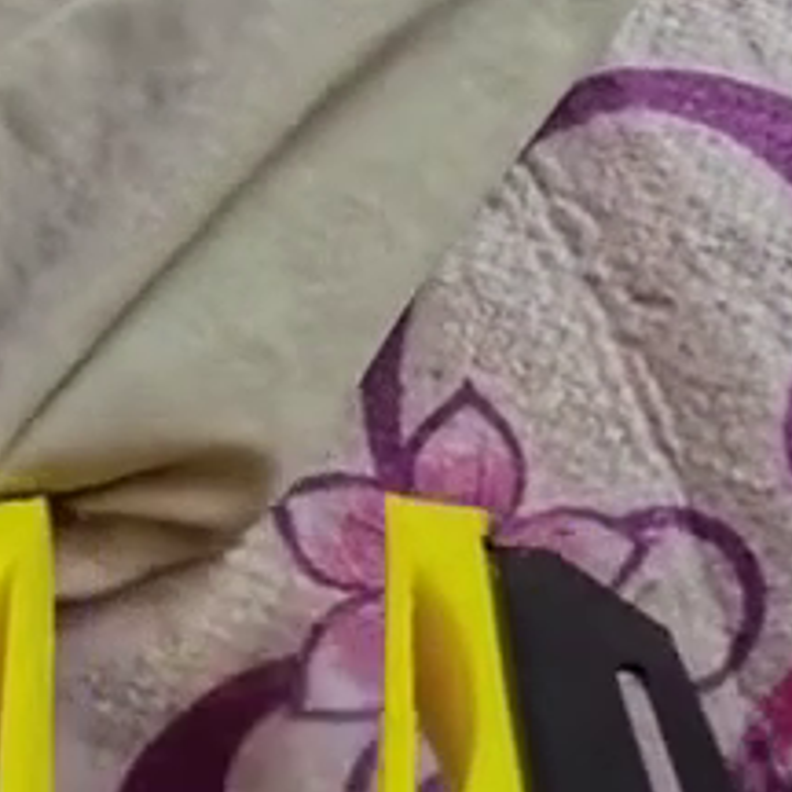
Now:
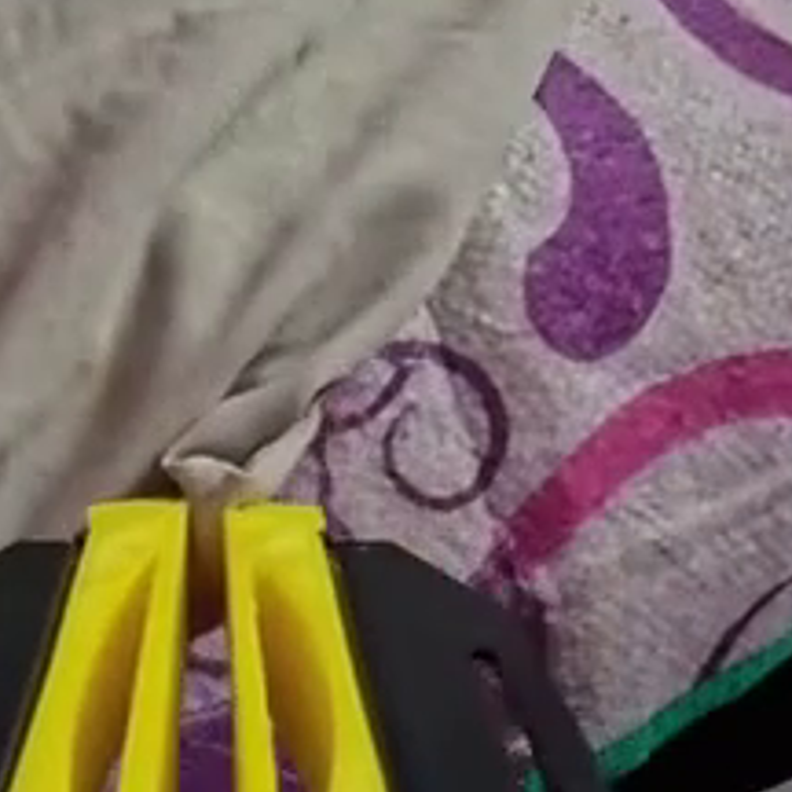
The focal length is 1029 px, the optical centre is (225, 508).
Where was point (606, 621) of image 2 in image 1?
out of view
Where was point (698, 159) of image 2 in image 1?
out of view
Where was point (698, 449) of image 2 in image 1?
out of view
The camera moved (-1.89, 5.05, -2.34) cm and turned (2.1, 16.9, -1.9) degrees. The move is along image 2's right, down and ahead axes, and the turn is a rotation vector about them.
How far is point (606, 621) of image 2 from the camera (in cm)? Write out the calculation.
Match in image 1: out of view, so can't triangulate
Estimated depth ≈ 26.5 cm
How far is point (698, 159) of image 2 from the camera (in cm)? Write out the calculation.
Match in image 1: out of view, so can't triangulate
Estimated depth ≈ 28.0 cm
